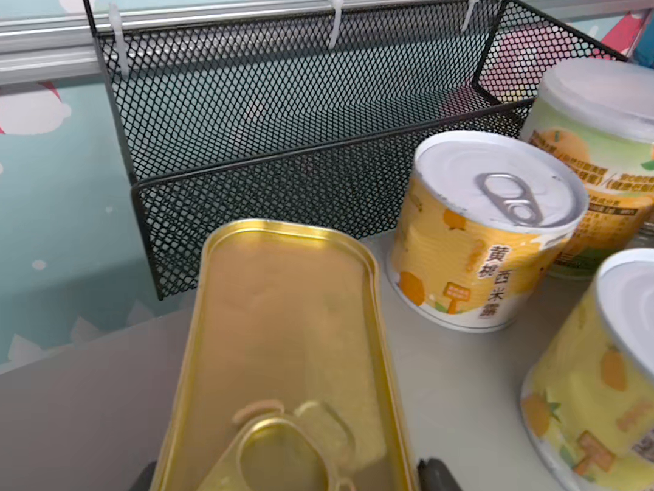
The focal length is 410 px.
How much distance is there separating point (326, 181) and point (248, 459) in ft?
0.536

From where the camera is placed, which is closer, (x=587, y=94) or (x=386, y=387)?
(x=386, y=387)

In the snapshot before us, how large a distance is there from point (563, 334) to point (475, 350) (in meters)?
0.044

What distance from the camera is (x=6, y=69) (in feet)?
0.798

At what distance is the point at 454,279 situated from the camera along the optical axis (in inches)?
7.48

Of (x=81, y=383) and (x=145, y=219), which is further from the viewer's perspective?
(x=145, y=219)

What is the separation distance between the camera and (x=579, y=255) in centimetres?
23.2

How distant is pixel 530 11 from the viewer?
380 millimetres

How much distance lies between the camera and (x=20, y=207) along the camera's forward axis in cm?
32.7

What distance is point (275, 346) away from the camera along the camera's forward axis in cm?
9.9

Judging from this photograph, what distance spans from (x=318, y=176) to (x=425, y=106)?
0.831 feet

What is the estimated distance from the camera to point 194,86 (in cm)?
31.7

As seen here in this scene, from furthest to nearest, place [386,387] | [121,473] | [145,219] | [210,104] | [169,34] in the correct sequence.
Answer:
[210,104] > [169,34] > [145,219] > [121,473] > [386,387]

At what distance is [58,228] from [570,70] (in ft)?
1.306

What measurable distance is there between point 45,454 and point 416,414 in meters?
0.143

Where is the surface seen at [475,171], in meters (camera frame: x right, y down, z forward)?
(0.068, -0.032, 0.197)

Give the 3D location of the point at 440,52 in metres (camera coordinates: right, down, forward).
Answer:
(0.107, -0.172, 0.407)

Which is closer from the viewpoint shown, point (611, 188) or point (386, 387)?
point (386, 387)

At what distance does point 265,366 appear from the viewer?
3.73 inches

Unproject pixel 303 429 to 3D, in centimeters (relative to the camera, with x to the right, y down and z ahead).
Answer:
(-0.5, 3.6, 8.5)

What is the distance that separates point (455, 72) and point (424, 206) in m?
0.301

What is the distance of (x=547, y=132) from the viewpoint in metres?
0.216

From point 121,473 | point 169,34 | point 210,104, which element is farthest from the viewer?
point 210,104
